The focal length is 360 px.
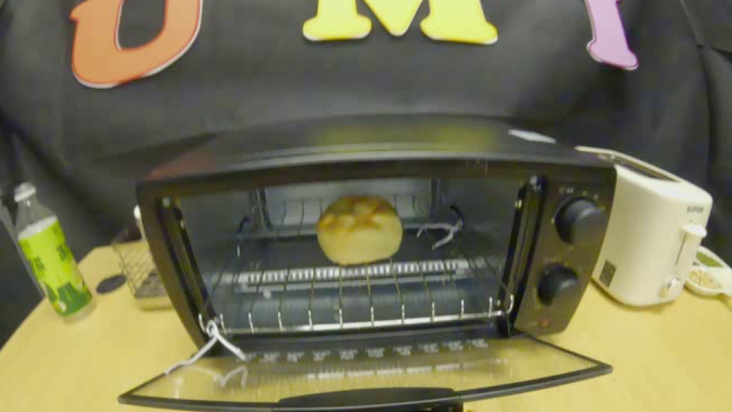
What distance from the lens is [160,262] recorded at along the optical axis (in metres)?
0.223

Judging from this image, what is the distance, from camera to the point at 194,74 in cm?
54.7

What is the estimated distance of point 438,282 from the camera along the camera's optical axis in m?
0.336

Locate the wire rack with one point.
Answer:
(358, 294)

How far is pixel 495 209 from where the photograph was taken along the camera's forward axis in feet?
0.945

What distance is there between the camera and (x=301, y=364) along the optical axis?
27.2 centimetres

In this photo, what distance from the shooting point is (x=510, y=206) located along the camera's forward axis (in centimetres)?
25.5

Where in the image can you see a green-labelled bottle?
[51,260]

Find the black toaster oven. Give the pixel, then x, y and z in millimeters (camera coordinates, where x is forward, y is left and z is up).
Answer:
(380, 243), at (368, -15, -44)

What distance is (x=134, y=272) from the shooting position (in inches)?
15.16

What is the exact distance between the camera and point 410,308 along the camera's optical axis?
30.1 centimetres

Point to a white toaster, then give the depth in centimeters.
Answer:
(652, 232), 28.5 centimeters

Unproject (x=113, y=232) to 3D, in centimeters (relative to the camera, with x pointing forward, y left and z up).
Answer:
(58.8, 48.9, -2.6)

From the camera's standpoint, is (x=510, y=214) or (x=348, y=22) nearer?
(x=510, y=214)

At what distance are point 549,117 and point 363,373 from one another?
0.627 metres

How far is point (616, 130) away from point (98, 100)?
3.409 feet

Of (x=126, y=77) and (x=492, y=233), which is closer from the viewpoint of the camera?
(x=492, y=233)

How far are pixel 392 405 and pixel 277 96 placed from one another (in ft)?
1.859

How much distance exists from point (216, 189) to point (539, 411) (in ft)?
0.959

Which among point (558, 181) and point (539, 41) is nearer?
point (558, 181)

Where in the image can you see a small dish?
(715, 277)

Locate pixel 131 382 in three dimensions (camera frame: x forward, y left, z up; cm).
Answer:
(25.1, 22.6, -17.3)
